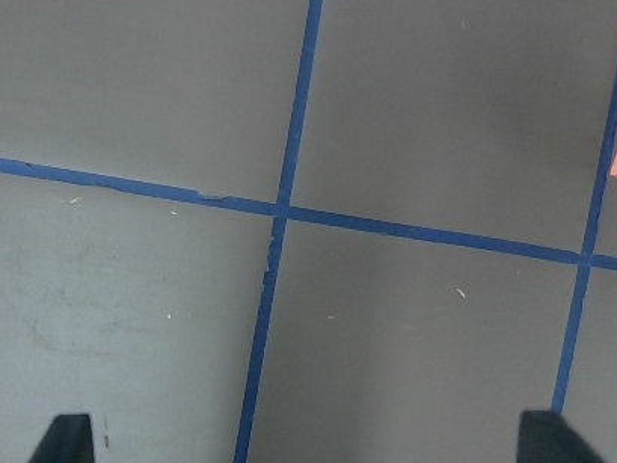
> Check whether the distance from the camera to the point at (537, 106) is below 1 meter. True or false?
True
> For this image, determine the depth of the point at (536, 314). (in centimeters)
56.4
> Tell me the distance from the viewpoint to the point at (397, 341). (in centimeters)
54.6
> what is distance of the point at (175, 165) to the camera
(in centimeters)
52.3
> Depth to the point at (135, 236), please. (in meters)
0.518
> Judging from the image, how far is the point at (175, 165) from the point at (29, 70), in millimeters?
128
